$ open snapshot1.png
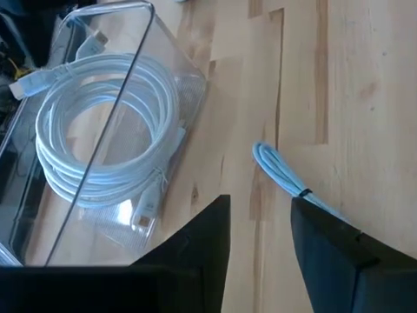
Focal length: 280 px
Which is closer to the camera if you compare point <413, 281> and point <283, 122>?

point <413, 281>

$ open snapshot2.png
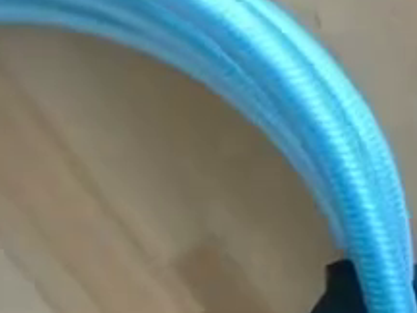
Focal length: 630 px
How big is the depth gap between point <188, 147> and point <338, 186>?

3.1 centimetres

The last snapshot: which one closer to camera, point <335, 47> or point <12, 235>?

point <335, 47>

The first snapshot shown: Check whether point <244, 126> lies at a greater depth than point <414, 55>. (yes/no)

yes

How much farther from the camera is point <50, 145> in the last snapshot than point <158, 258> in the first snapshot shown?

6.0 centimetres

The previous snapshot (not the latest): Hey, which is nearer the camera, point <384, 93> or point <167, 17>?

point <384, 93>

